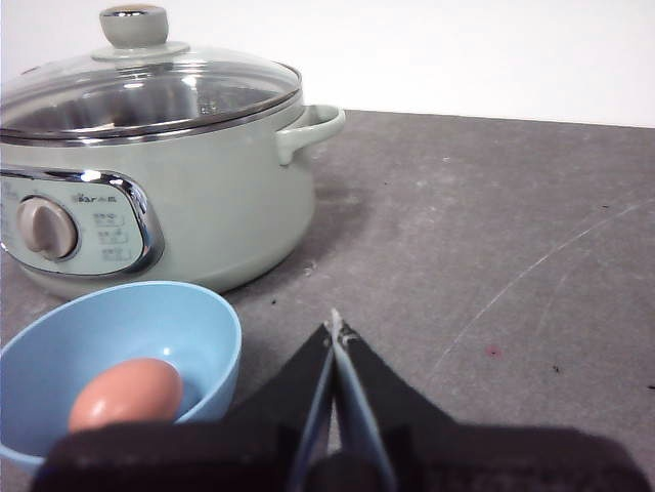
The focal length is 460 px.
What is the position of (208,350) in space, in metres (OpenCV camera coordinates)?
(-0.076, 0.063, 0.275)

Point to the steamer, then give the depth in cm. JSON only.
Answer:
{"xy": [195, 205], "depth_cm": 29.3}

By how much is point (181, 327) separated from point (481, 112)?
1.998 feet

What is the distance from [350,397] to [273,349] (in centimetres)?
22.0

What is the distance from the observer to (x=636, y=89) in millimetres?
640

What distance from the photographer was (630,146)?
601mm

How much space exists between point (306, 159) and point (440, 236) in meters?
0.151

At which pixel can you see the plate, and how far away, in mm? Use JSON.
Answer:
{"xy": [61, 339], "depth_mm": 258}

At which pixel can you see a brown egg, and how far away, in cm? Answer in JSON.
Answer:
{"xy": [126, 392], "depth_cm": 23.1}

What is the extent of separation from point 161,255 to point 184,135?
0.259ft

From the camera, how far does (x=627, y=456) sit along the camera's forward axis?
2.19 inches

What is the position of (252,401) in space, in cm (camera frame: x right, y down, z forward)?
(-1.6, 2.9, 8.6)

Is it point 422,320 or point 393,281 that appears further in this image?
point 393,281

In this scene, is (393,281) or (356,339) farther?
(393,281)

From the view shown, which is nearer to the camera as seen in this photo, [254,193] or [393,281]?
[254,193]

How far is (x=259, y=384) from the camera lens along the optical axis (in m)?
0.285

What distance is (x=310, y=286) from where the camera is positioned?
0.367m

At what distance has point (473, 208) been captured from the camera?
471mm

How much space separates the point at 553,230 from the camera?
1.403 feet

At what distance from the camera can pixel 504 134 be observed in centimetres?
65.4
